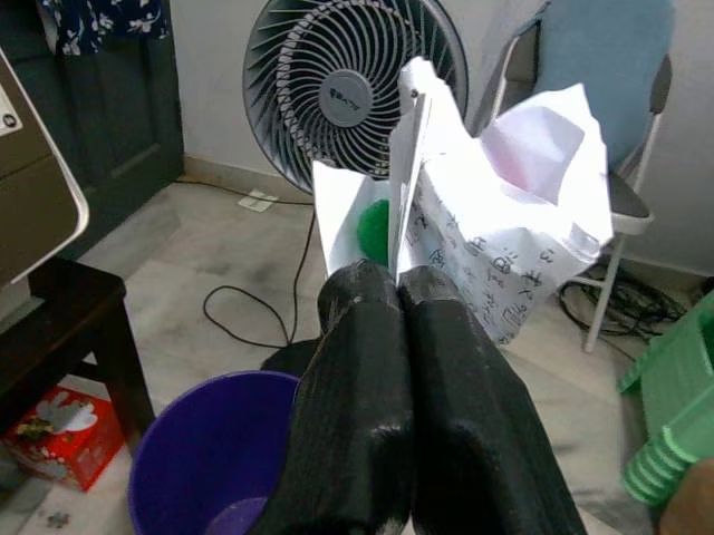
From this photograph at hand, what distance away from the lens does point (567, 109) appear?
113 millimetres

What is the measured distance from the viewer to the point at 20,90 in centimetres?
42.7

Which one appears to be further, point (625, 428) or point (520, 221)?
point (625, 428)

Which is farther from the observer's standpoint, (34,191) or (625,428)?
(625,428)

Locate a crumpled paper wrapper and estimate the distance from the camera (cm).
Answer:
[507, 198], 10.9 cm

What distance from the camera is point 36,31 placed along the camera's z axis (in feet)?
3.091

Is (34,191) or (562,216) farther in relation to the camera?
(34,191)

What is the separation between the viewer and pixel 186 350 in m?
1.016

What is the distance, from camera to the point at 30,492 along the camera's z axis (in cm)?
76.6

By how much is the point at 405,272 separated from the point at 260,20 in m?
0.486

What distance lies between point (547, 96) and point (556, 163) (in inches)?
0.83

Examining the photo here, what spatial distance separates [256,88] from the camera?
0.528m

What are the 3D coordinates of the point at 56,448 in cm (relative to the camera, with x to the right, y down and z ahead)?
(-47.7, 29.0, 72.6)

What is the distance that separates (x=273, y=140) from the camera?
55.2cm

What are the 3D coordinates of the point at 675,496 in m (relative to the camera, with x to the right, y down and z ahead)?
(0.589, 0.422, 0.835)

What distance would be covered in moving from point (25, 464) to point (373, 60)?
838 mm

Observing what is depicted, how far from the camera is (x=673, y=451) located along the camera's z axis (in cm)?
83.6

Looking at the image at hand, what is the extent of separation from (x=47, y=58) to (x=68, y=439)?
2.613 feet
